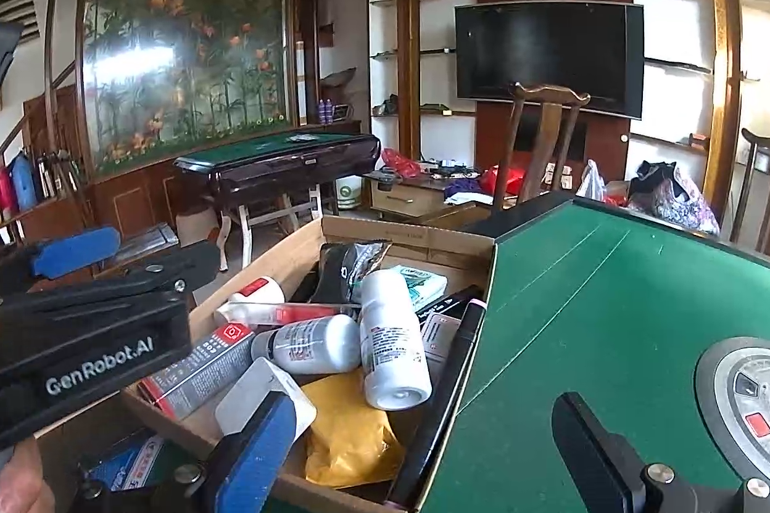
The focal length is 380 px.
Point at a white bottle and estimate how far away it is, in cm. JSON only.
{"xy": [398, 381], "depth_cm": 17.5}
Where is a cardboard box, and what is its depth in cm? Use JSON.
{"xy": [459, 256], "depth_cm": 39.3}
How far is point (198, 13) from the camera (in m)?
1.91
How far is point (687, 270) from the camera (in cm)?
41.0
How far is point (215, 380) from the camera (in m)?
0.22
